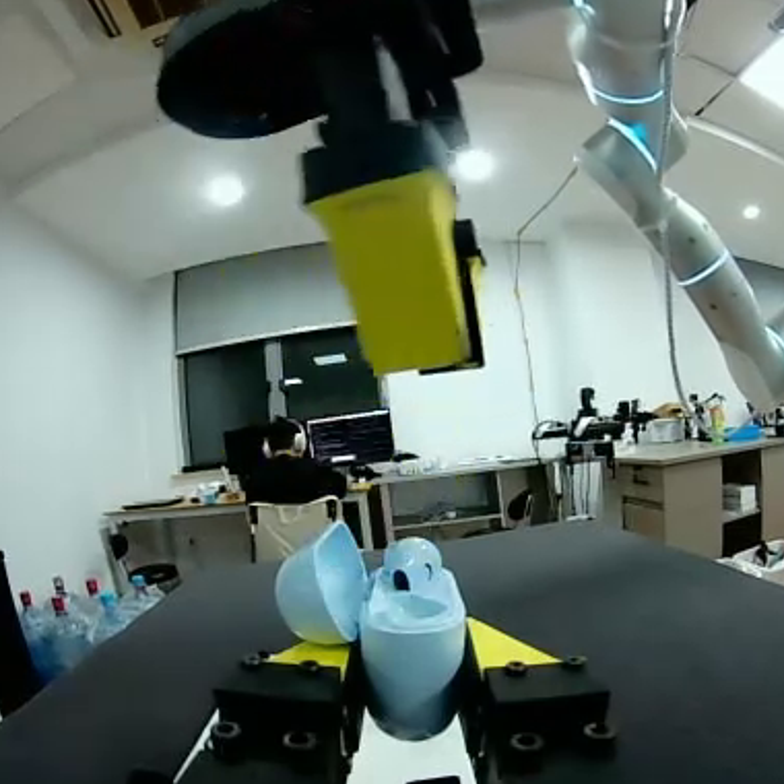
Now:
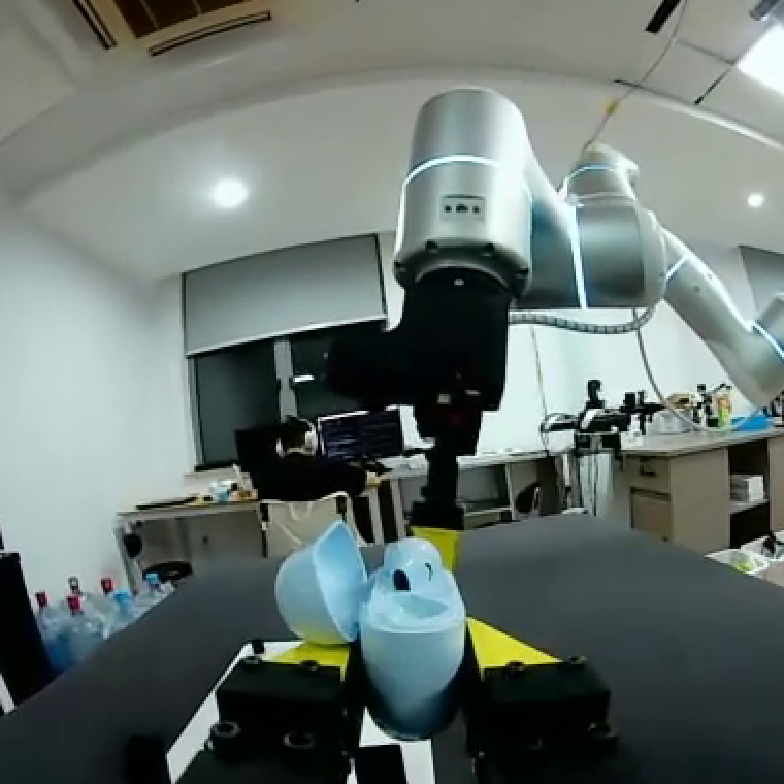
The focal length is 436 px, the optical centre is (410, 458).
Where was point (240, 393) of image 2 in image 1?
[229, 394]
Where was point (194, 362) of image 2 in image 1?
[184, 361]
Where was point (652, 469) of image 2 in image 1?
[646, 478]
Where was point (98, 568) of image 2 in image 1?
[82, 569]
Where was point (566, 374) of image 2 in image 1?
[558, 382]
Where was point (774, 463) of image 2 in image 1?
[767, 473]
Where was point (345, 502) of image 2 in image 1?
[335, 506]
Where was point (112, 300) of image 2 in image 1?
[103, 296]
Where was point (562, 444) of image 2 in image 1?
[553, 452]
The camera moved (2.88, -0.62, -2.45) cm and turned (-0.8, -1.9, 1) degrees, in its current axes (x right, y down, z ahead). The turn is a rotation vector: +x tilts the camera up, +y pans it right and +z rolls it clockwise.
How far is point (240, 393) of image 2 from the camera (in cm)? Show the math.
Same point in image 1: (229, 394)
Lens distortion: too large to triangulate
Depth by eye ≈ 305.2 cm
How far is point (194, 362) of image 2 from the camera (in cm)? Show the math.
Same point in image 1: (184, 361)
Lens distortion: too large to triangulate
Depth by eye ≈ 303.5 cm
